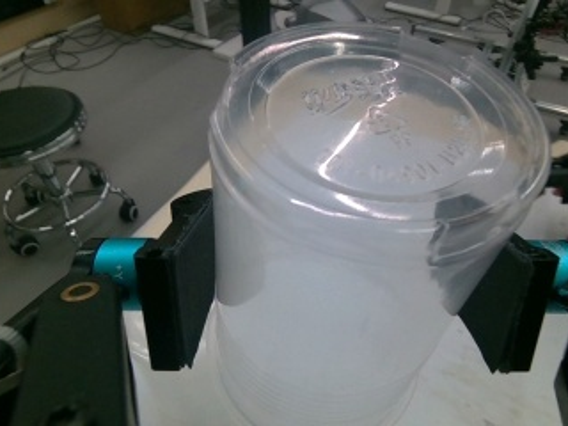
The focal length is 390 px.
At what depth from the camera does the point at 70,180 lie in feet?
4.308

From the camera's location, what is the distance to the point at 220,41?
2.191 m

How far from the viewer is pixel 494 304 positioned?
0.281 ft

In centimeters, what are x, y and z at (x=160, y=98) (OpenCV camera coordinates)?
(-59.4, -55.3, 187.1)

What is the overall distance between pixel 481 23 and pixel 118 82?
2.142m

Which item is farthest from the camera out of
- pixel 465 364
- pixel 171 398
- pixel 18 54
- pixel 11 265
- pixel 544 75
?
pixel 18 54

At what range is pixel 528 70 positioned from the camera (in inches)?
61.40

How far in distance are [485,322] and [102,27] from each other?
9.449 ft

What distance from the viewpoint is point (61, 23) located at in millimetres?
2323

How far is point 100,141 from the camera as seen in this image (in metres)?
1.642

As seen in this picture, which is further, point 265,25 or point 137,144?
point 137,144

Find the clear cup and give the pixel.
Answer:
[378, 220]

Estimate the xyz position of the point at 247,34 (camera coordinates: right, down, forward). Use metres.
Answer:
(-0.127, -0.628, 1.357)

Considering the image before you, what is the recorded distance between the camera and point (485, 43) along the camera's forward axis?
79.69 inches

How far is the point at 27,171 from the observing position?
1540mm

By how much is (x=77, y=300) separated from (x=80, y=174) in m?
1.531

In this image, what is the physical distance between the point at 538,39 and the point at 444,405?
2673 mm

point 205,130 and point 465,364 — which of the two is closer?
point 465,364
